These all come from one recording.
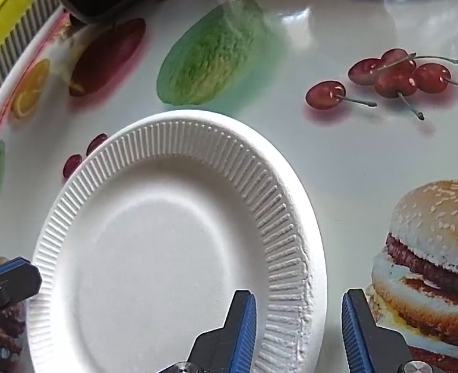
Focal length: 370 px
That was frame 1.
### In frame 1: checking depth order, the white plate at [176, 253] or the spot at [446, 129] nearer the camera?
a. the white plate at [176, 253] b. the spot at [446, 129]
b.

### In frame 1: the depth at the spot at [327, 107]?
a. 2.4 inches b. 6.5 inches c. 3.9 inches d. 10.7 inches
b.

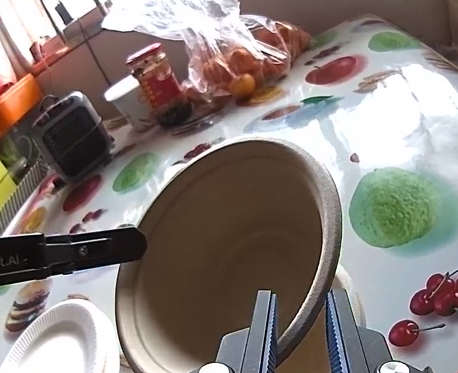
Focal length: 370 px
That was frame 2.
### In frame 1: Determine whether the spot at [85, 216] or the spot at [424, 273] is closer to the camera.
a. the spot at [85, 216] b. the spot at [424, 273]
b.

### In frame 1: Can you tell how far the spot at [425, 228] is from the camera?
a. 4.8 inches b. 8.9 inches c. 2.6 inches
a.

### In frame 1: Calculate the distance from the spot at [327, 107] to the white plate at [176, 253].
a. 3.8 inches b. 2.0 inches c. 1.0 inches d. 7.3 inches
a.

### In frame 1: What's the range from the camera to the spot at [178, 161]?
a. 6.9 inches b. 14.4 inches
a.

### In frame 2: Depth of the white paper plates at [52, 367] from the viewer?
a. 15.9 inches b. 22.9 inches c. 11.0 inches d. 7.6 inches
c.

